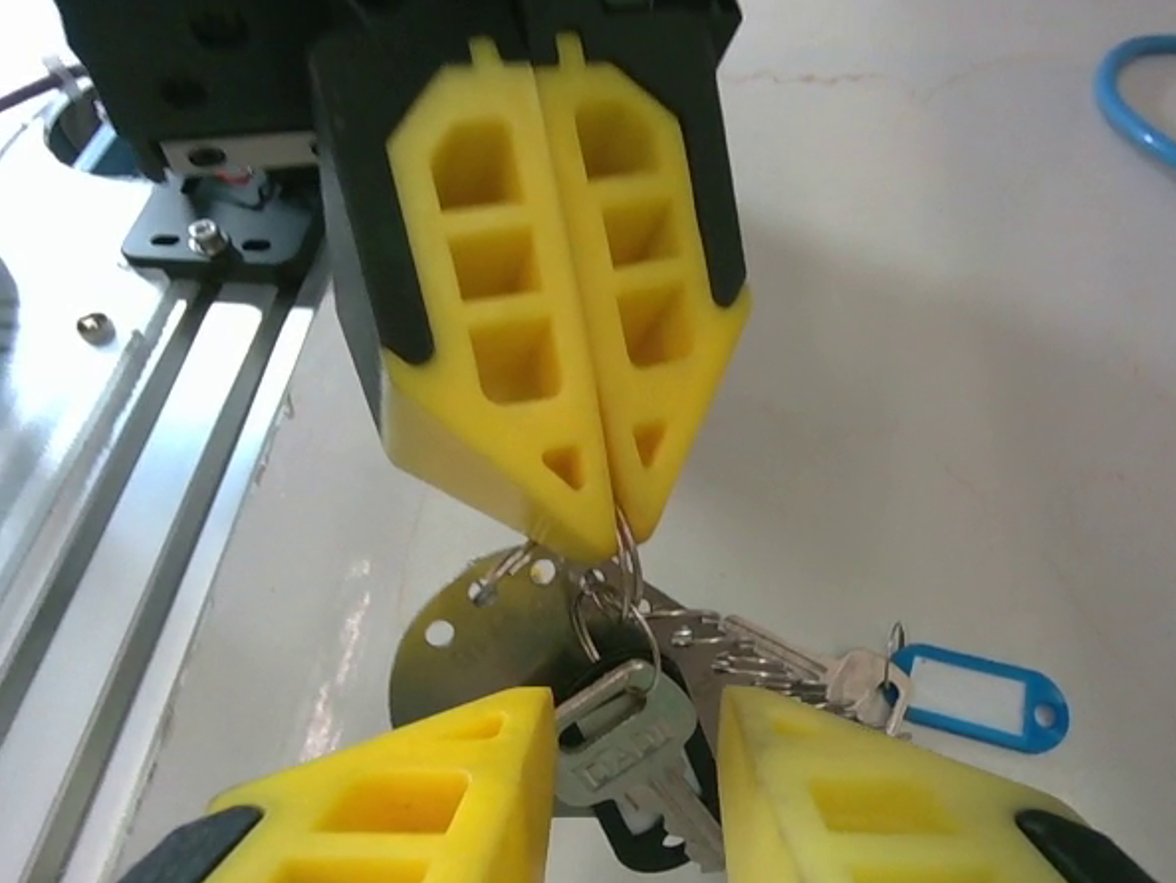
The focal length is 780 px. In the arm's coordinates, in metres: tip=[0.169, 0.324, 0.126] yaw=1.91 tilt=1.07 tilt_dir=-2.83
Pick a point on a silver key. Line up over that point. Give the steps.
Silver key: at (633, 760)
Spot straight below the gripper: (627, 782)
Gap right in the picture ≈ 0.001 m
Gap up in the picture ≈ 0.003 m
Picture right, in the arm's axes = (cos(yaw), sin(yaw)) = (cos(1.91), sin(1.91)) = (-0.333, 0.943)
Picture up, in the arm's axes = (-sin(yaw), cos(yaw)) = (-0.943, -0.333)
Move = gap right * picture right + gap up * picture up = 0.001 * (-0.333, 0.943) + 0.003 * (-0.943, -0.333) = (-0.003, 0.000) m
Target = tip + move = (0.169, 0.324) + (-0.003, 0.000) = (0.166, 0.324) m
Length of the move = sqrt((-0.003)^2 + 0.000^2) = 0.003 m
Lined up before moving (within 0.02 m)? 0.003 < 0.02, so yes
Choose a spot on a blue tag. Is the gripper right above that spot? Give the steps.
Blue tag: at (1048, 717)
Spot straight below the gripper: (627, 782)
Gap right in the picture ≈ 0.116 m
Gap up in the picture ≈ 0.033 m
Picture right, in the arm's axes = (cos(yaw), sin(yaw)) = (cos(1.91), sin(1.91)) = (-0.333, 0.943)
Picture up, in the arm's axes = (-sin(yaw), cos(yaw)) = (-0.943, -0.333)
Move = gap right * picture right + gap up * picture up = 0.116 * (-0.333, 0.943) + 0.033 * (-0.943, -0.333) = (-0.070, 0.098) m
Target = tip + move = (0.169, 0.324) + (-0.070, 0.098) = (0.099, 0.422) m
Length of the move = sqrt((-0.070)^2 + 0.098^2) = 0.120 m
Lined up (within 0.02 m)? 0.120 >= 0.02, so no
